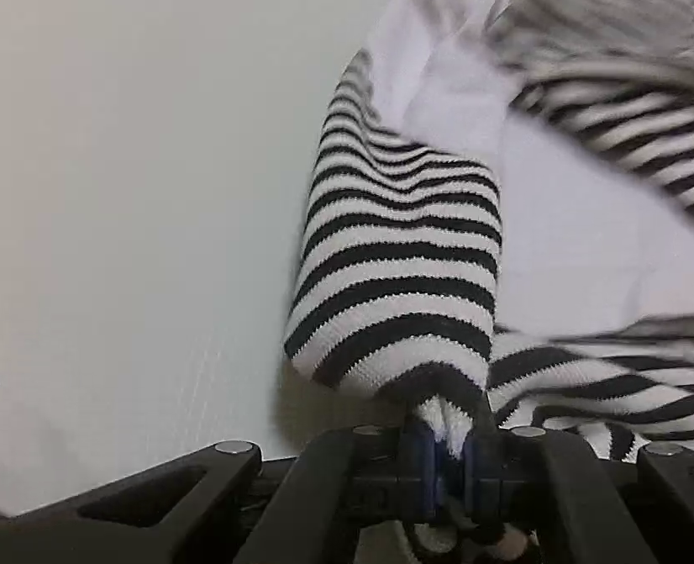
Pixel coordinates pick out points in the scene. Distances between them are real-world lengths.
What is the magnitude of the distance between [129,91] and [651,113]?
27.3 cm

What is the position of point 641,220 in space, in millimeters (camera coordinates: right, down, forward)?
(149, -31, 292)

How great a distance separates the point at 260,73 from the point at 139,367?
0.158m

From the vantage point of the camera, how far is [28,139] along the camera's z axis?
26.5 centimetres

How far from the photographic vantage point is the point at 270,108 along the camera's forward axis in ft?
0.969

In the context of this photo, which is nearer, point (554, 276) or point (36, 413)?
point (36, 413)

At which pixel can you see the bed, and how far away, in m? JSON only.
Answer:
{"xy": [49, 110], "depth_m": 0.273}

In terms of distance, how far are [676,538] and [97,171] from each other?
26.4 centimetres

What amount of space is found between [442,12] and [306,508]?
1.060 feet

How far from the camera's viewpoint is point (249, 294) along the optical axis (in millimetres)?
255

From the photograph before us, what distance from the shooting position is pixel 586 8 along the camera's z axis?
0.310 metres

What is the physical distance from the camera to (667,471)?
0.267 feet

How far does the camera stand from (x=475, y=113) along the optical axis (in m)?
0.305

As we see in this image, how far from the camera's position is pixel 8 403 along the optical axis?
0.219m

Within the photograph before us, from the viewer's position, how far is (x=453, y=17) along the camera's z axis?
0.333 m

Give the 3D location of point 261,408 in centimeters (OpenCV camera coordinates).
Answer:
(-3.3, 4.8, 23.4)

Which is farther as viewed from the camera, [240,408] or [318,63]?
[318,63]

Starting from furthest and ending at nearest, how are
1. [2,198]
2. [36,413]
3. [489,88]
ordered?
[489,88] → [2,198] → [36,413]
